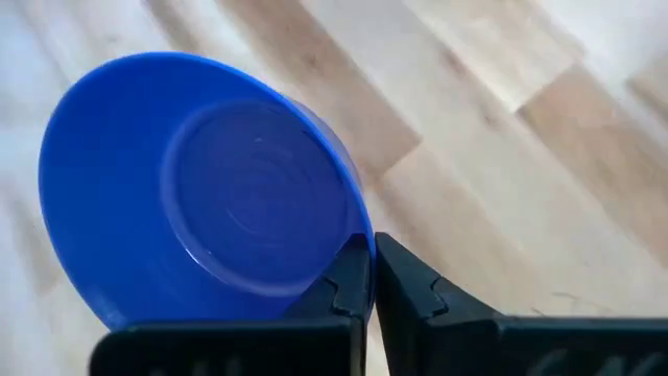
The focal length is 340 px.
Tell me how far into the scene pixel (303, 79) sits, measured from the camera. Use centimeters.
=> About 21.1 centimeters from the camera.
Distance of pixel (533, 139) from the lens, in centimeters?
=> 17.2 centimeters from the camera.
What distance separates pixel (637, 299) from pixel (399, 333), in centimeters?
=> approx 15.1 centimeters
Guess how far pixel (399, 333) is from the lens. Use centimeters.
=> Roughly 7.2 centimeters.
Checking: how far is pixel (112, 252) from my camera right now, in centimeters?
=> Estimated at 13.1 centimeters.
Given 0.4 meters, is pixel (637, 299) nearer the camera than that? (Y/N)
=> Y
